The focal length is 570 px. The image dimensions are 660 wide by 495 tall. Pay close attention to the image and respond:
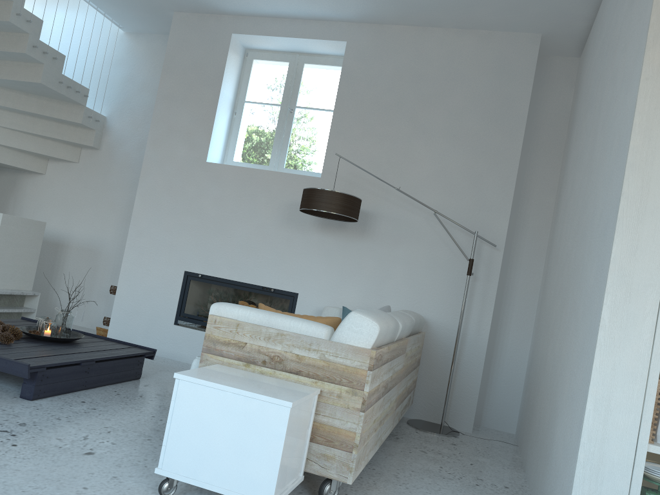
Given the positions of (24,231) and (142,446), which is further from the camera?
(24,231)

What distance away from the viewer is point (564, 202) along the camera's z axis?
13.5 ft

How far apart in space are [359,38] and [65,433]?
387 centimetres

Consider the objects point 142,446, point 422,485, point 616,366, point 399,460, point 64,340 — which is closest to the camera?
point 616,366

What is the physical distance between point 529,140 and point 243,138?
2.64 m

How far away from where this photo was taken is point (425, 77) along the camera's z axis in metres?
4.81

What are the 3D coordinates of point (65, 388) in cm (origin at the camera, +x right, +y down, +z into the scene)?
(-157, 79, 340)

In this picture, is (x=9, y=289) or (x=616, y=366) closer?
(x=616, y=366)

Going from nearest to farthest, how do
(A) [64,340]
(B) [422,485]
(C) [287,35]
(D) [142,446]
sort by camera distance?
(D) [142,446] < (B) [422,485] < (A) [64,340] < (C) [287,35]

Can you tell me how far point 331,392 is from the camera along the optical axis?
2.47m

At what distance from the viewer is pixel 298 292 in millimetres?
4923

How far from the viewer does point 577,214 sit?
331 cm

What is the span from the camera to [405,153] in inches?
189

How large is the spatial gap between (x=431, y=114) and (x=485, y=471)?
9.21ft

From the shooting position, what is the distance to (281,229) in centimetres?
502

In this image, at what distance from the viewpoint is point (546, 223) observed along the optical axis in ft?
15.8

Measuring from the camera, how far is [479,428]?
4709mm

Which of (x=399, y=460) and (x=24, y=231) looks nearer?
(x=399, y=460)

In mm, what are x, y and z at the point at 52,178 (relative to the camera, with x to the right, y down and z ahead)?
(-3078, -849, 6339)

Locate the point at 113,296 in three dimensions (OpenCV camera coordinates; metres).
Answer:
(-2.28, 0.43, 6.00)

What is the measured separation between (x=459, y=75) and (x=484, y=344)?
2213mm

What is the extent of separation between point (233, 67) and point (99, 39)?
1.57m

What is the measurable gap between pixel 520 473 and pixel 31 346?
126 inches
